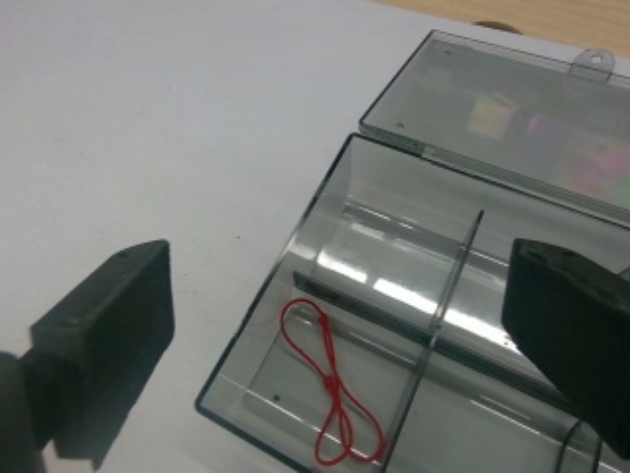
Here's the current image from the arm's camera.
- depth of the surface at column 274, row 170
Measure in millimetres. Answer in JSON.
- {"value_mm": 228}
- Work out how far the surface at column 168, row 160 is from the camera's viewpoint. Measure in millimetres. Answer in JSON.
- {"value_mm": 236}
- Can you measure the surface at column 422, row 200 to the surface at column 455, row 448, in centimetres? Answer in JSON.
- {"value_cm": 10.8}
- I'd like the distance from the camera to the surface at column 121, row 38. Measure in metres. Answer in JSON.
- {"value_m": 0.288}
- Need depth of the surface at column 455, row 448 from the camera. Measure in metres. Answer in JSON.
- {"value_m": 0.163}
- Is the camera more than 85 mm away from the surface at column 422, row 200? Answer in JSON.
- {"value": true}
